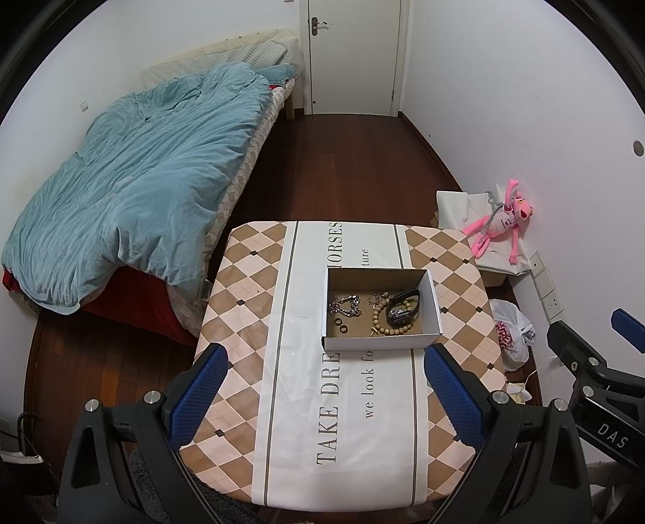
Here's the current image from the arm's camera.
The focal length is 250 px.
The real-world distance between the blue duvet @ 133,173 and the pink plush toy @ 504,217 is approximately 53.4 inches.
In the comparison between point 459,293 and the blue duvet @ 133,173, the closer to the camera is point 459,293.
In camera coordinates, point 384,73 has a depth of 65.1 inches.
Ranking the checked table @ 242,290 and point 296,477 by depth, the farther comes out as the checked table @ 242,290.
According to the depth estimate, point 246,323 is 16.4 inches from the camera.
